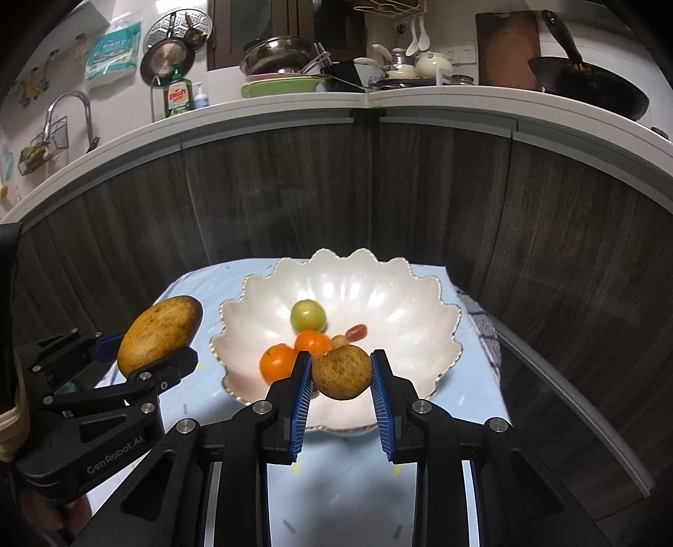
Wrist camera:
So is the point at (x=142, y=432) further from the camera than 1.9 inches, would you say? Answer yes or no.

Yes

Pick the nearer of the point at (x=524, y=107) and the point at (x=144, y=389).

Pretty sure it's the point at (x=144, y=389).

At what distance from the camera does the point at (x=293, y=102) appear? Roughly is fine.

Around 17 inches.

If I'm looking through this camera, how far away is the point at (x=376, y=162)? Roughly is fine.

Somewhere near 23 inches.

